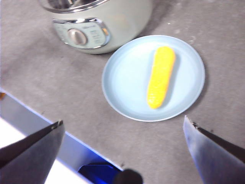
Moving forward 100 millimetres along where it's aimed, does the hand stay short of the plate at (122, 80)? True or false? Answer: true
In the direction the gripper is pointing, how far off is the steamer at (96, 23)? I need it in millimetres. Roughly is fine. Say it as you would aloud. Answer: two hundred thirty-four millimetres
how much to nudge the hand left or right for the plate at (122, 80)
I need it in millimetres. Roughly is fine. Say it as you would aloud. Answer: left by six millimetres
